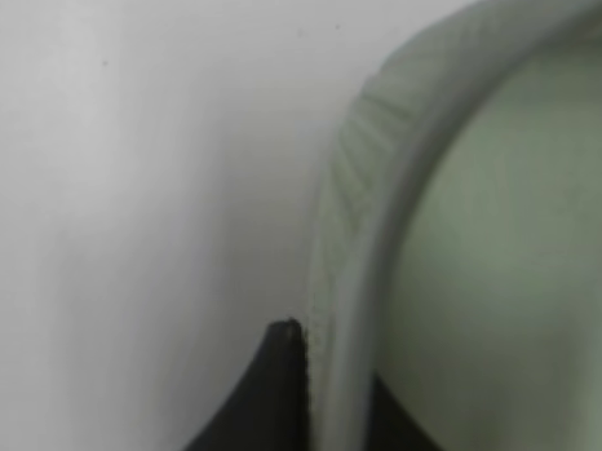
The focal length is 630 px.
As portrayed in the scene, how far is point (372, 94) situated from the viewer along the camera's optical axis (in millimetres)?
219

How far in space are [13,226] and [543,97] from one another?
0.557 ft

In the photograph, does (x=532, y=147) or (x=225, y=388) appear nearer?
(x=532, y=147)

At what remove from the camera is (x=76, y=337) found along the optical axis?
0.706ft

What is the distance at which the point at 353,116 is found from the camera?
0.22m

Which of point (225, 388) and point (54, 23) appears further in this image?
point (225, 388)

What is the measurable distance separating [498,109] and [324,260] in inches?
3.00

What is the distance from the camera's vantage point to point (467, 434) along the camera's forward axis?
20.7 centimetres

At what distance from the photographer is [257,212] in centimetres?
22.0

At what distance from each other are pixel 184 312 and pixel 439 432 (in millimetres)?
93

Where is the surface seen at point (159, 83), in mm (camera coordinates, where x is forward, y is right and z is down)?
(204, -46, -46)

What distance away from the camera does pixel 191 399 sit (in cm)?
22.9

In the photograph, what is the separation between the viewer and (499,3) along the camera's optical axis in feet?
0.71

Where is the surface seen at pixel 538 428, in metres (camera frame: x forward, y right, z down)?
(0.212, 0.077, 0.066)

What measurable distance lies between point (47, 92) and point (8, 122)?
15mm

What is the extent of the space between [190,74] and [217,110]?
0.048ft

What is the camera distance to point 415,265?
0.645ft

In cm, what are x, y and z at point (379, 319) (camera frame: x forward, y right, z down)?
(19.9, 2.4, 2.9)

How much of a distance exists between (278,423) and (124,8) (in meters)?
0.16

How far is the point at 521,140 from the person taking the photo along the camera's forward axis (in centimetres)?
19.3
